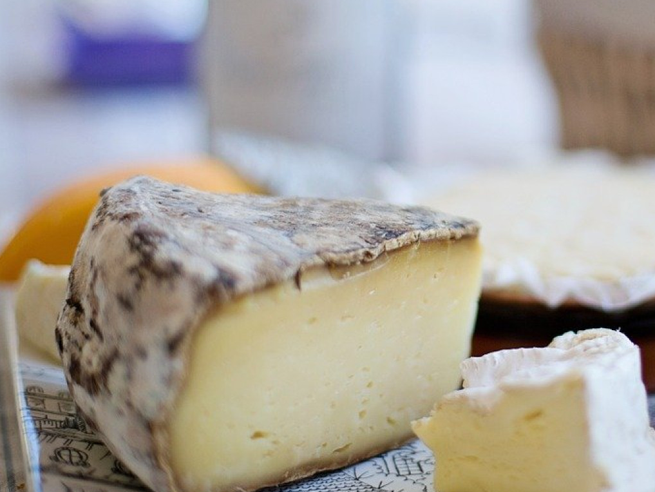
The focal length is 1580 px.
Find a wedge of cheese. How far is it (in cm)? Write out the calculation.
Location: (262, 331)
Edge pixels: (61, 353), (473, 308)
Size in pixels = √((473 - 61)² + (353 - 308)²) = 414 px
True size ≈ 10.6 cm
Depth = focal length · true size / size in pixels = 1580 · 10.6 / 414 = 40.5 cm
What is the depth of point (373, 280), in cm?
41.9
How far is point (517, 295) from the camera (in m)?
0.477
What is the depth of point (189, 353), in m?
0.381
